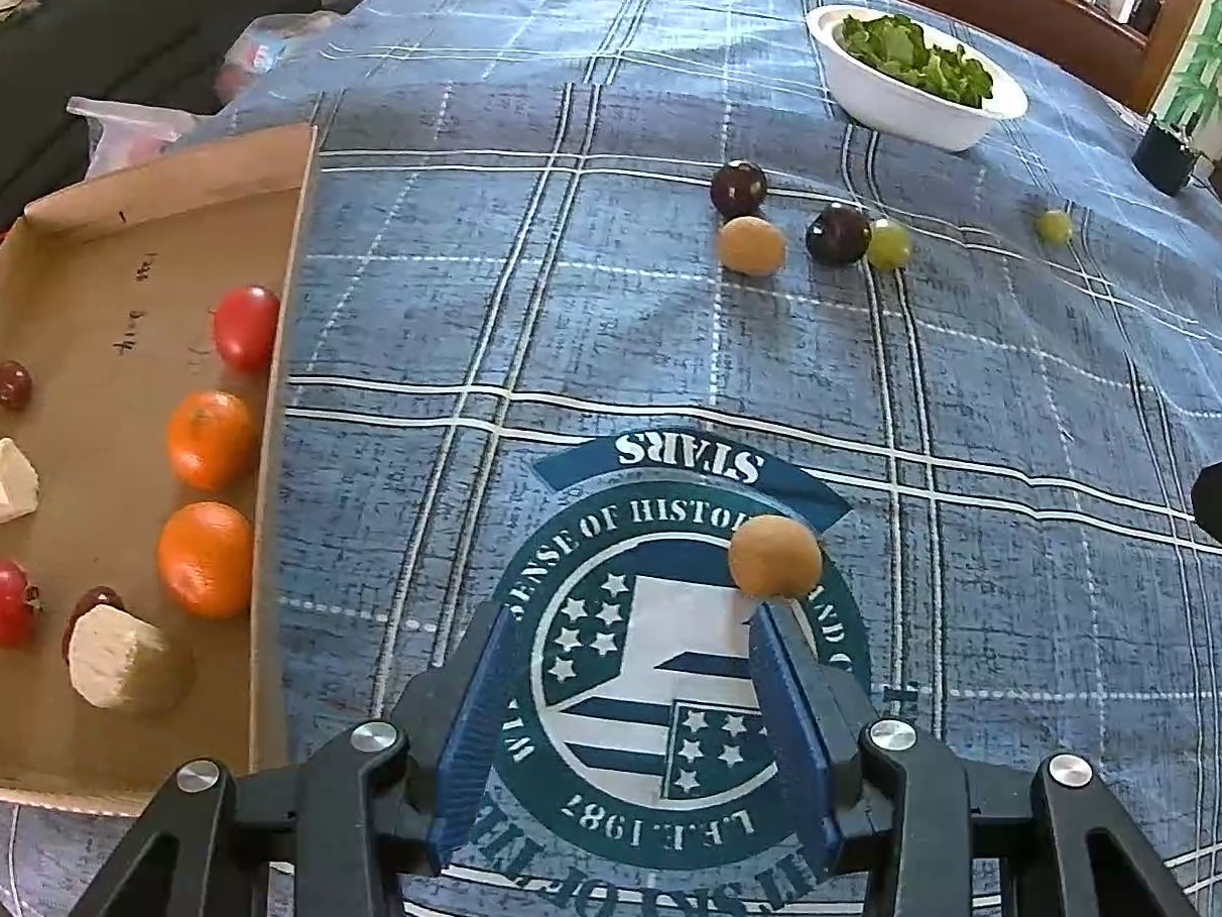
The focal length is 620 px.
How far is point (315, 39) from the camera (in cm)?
37.7
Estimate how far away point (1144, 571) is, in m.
0.19
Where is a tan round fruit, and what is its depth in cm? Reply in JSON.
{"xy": [776, 561], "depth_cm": 17.2}
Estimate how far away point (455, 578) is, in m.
0.18
